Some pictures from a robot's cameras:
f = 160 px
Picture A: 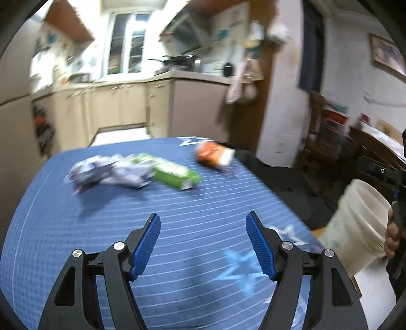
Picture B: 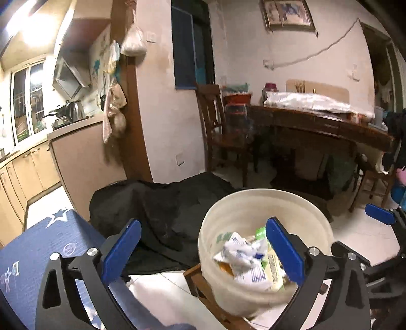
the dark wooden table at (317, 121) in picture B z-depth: 48.0 centimetres
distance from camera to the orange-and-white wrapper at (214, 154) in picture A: 36.0 centimetres
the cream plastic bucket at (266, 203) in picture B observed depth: 33.8 centimetres
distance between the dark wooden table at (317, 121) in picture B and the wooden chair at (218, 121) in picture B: 121.1 centimetres
